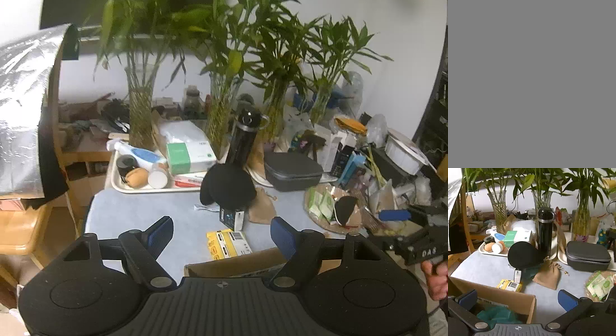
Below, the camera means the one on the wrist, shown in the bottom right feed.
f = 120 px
**What's the tan drawstring pouch seen at (548, 275)'s width?
A: 17.1 cm
B: 2.7 cm
C: 9.2 cm
D: 5.0 cm**
C

**depth of the grey zip case seen at (587, 255)
A: 45.2 cm
B: 26.5 cm**
A

**In terms of depth, which comes first from the camera: the cardboard box seen at (493, 294) or the black bottle seen at (544, 231)?
A: the cardboard box
B: the black bottle**
A

**i need the depth for the tan drawstring pouch seen at (548, 275)
A: 48.4 cm
B: 29.8 cm
C: 78.4 cm
D: 18.4 cm**
A

**What's the straight distance from the round black cushion seen at (523, 255) over to the grey zip case seen at (587, 255)?
A: 26.7 cm
B: 48.6 cm**
A

